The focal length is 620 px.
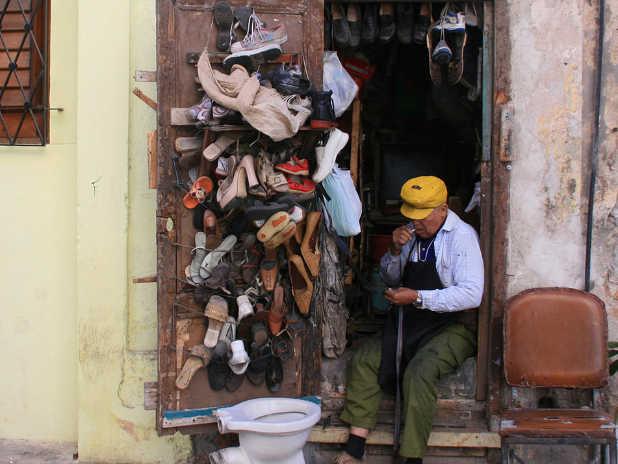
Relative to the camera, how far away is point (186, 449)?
140 inches

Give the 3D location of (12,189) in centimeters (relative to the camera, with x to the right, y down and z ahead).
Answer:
(-176, -25, 364)

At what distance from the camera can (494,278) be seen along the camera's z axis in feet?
11.2

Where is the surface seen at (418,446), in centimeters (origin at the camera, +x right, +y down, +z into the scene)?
(54, 107, 319)

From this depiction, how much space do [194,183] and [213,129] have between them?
0.28 meters

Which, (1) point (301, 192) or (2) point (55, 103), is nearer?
(1) point (301, 192)

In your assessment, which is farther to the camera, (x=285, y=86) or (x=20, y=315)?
(x=20, y=315)

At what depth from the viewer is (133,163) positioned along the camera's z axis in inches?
135

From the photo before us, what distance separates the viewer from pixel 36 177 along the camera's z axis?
361 centimetres

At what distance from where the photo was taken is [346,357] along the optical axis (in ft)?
12.1

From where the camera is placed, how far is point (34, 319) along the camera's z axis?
370 centimetres

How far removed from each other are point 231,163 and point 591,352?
2.00m

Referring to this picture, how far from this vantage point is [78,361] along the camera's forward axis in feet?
11.7

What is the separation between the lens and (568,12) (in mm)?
3289

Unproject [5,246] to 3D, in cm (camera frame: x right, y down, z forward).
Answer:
(-182, 9, 367)

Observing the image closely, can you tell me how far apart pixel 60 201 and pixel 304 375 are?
68.4 inches

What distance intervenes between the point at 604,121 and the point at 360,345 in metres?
1.84

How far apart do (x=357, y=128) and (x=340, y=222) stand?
4.38 ft

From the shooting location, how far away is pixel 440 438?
11.3ft

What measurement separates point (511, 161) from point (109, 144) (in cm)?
219
